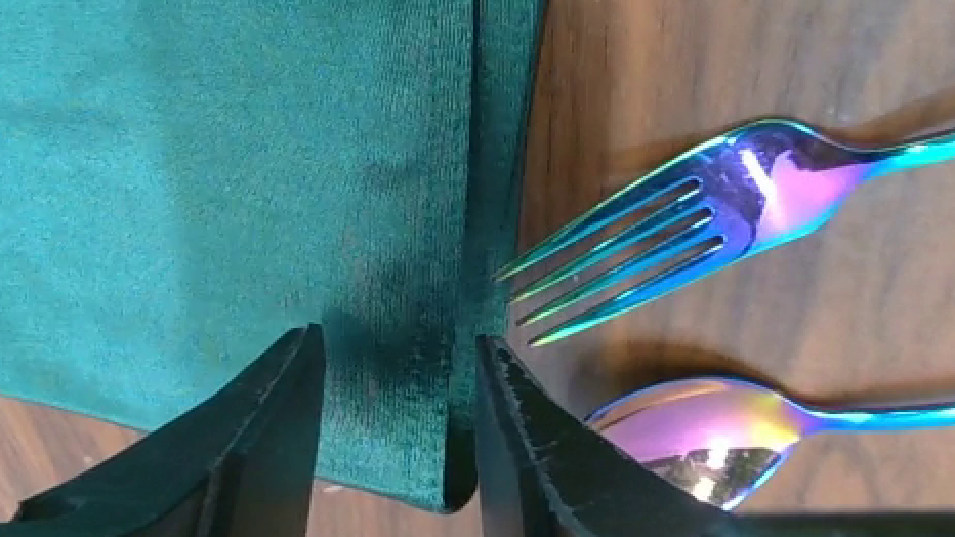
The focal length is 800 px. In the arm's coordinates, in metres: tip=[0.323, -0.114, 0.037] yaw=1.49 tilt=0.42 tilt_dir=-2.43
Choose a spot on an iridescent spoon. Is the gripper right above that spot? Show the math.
Iridescent spoon: pixel (712, 435)
Going straight down, the gripper lands at: (411, 321)
Error right in the picture ≈ 0.060 m
Error up in the picture ≈ -0.021 m
Picture right, in the arm's axes = (cos(yaw), sin(yaw)) = (cos(1.49), sin(1.49)) = (0.081, 0.997)
Picture up, in the arm's axes = (-sin(yaw), cos(yaw)) = (-0.997, 0.081)
Move = error right * picture right + error up * picture up = 0.060 * (0.081, 0.997) + (-0.021) * (-0.997, 0.081) = (0.026, 0.058) m
New position = tip + move = (0.323, -0.114) + (0.026, 0.058) = (0.349, -0.056) m
Length of the move = sqrt(0.026^2 + 0.058^2) = 0.064 m
Lined up (within 0.02 m)? 0.064 >= 0.02, so no
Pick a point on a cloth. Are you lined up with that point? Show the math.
Cloth: pixel (156, 5)
Going straight down, the gripper lands at: (411, 321)
Error right in the picture ≈ -0.052 m
Error up in the picture ≈ 0.055 m
Picture right, in the arm's axes = (cos(yaw), sin(yaw)) = (cos(1.49), sin(1.49)) = (0.081, 0.997)
Picture up, in the arm's axes = (-sin(yaw), cos(yaw)) = (-0.997, 0.081)
Move = error right * picture right + error up * picture up = -0.052 * (0.081, 0.997) + 0.055 * (-0.997, 0.081) = (-0.059, -0.047) m
New position = tip + move = (0.323, -0.114) + (-0.059, -0.047) = (0.264, -0.161) m
Length of the move = sqrt((-0.059)^2 + (-0.047)^2) = 0.075 m
Lined up (within 0.02 m)? 0.075 >= 0.02, so no
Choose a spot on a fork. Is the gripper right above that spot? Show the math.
Fork: pixel (763, 183)
Going straight down, the gripper lands at: (411, 321)
Error right in the picture ≈ 0.059 m
Error up in the picture ≈ 0.033 m
Picture right, in the arm's axes = (cos(yaw), sin(yaw)) = (cos(1.49), sin(1.49)) = (0.081, 0.997)
Picture up, in the arm's axes = (-sin(yaw), cos(yaw)) = (-0.997, 0.081)
Move = error right * picture right + error up * picture up = 0.059 * (0.081, 0.997) + 0.033 * (-0.997, 0.081) = (-0.028, 0.061) m
New position = tip + move = (0.323, -0.114) + (-0.028, 0.061) = (0.295, -0.053) m
Length of the move = sqrt((-0.028)^2 + 0.061^2) = 0.067 m
Lined up (within 0.02 m)? 0.067 >= 0.02, so no
